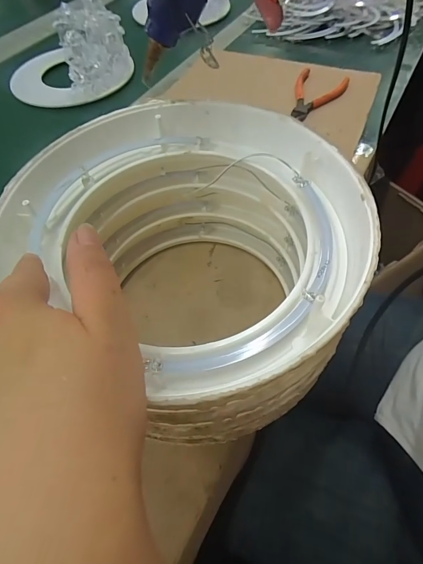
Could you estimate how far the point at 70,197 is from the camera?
24.8 centimetres

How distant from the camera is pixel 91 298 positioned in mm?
127

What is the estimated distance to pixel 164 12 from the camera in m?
0.185

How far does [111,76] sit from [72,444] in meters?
0.560

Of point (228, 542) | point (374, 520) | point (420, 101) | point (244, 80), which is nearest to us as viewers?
point (374, 520)

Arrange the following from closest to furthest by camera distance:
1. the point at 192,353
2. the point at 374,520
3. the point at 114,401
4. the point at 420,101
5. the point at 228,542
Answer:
the point at 114,401, the point at 192,353, the point at 374,520, the point at 228,542, the point at 420,101

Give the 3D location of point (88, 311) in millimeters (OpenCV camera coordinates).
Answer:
(-44, 11, 123)

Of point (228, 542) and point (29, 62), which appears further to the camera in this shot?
point (29, 62)

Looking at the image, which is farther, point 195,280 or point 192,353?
point 195,280

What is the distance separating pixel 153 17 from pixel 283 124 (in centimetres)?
10.5

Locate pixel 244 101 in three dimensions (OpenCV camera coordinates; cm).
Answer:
(6.8, -37.4, 70.4)

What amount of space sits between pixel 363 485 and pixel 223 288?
0.216 m

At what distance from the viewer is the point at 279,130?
0.805 ft

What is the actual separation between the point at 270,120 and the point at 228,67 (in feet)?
1.554

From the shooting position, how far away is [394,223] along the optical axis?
852 millimetres

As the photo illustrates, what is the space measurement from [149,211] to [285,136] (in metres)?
0.131

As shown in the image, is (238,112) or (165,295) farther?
(165,295)

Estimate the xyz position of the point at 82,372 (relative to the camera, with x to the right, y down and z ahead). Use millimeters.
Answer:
(-40, 28, 106)

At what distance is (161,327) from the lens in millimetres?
299

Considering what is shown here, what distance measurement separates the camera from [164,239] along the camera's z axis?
13.22 inches

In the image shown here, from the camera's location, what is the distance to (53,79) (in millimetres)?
539

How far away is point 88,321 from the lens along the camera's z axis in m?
0.120

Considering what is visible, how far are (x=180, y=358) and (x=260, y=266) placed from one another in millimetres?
177
